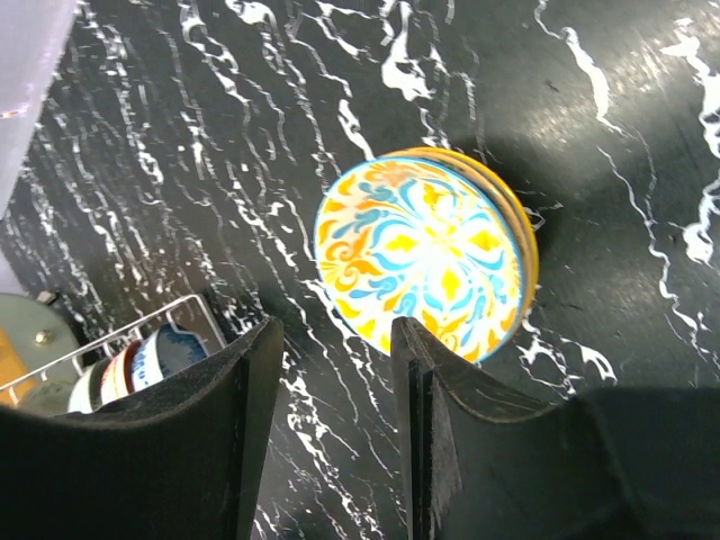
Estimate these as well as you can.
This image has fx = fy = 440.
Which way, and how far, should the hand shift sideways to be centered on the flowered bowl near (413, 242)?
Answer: 4.3 cm right
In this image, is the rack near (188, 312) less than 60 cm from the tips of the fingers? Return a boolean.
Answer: true
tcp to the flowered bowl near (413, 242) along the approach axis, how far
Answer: about 10.8 cm
